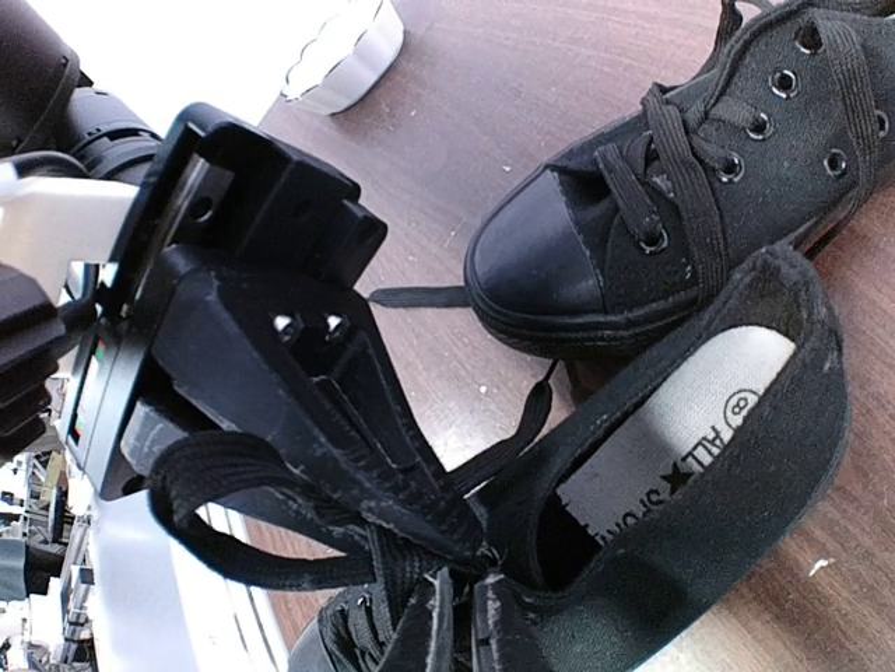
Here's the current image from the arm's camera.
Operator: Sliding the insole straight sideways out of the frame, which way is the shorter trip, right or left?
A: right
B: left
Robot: A
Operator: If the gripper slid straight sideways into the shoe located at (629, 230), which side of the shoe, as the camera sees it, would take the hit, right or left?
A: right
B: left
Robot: B
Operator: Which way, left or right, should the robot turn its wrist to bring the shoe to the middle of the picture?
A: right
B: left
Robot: A
